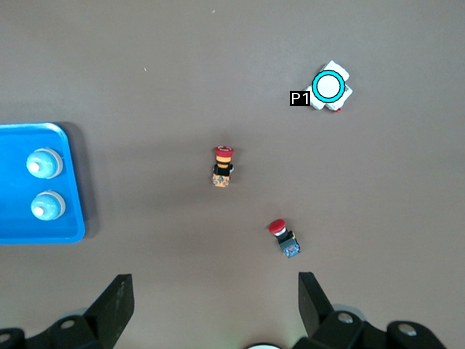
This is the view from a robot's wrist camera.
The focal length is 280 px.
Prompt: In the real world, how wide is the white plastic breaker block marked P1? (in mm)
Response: Around 84 millimeters across.

